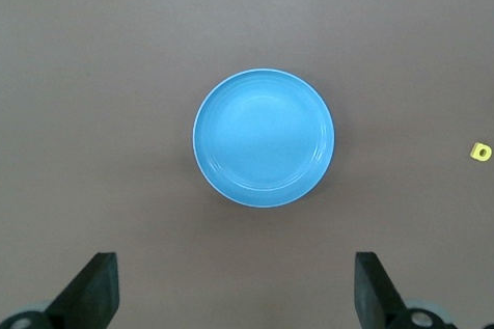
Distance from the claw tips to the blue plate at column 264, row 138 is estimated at 41.9 cm.
